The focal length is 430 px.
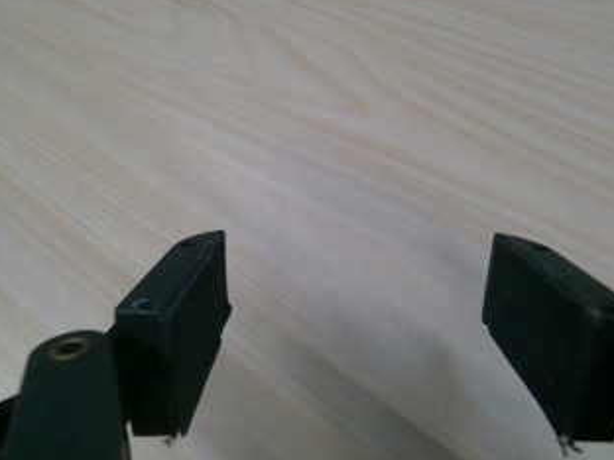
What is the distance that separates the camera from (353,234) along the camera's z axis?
0.14 metres

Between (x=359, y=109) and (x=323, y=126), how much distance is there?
0.055ft

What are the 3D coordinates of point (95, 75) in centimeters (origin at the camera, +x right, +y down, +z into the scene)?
(-9.4, -6.9, 19.1)

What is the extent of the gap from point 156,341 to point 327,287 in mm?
76

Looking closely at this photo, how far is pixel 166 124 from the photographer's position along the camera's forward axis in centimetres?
17.3

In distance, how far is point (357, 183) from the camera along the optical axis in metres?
0.15

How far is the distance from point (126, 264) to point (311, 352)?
6.9cm

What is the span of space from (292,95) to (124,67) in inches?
3.10

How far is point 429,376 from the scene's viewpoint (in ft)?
0.40

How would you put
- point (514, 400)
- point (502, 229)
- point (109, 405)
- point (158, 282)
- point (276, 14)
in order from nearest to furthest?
point (109, 405), point (158, 282), point (514, 400), point (502, 229), point (276, 14)

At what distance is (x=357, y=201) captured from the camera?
151 millimetres

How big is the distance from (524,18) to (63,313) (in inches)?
8.79

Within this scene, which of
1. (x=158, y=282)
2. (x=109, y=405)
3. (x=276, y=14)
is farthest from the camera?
(x=276, y=14)

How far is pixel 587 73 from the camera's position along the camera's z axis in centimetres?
17.3

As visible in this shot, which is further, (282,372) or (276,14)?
(276,14)

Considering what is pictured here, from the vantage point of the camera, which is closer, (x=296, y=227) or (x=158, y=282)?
(x=158, y=282)

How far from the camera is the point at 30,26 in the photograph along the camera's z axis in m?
0.21

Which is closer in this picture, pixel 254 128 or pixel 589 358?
pixel 589 358

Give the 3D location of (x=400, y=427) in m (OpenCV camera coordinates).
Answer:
(0.025, 0.054, 0.116)

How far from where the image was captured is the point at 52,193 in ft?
0.53

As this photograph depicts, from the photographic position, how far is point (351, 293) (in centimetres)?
13.5

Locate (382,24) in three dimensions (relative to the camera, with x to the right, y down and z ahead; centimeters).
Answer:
(3.5, -9.5, 19.6)

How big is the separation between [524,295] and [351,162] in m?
0.09
